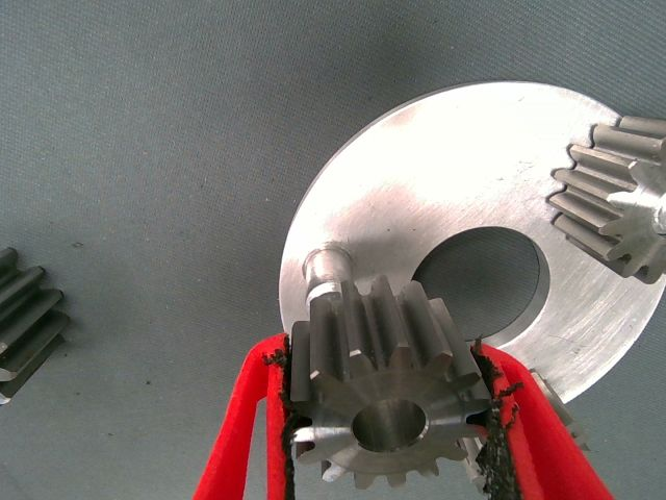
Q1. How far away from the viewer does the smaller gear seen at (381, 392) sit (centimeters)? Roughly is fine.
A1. Around 8 centimeters.

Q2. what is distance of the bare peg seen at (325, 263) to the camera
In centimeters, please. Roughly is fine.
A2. It's about 12 centimeters away.

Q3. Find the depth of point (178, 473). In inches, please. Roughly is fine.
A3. That's 7 inches.

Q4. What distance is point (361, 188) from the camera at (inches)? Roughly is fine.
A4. Estimated at 5 inches.

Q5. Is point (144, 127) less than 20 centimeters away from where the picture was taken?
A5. yes

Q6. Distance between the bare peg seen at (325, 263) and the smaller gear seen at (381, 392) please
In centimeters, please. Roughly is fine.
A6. About 5 centimeters apart.

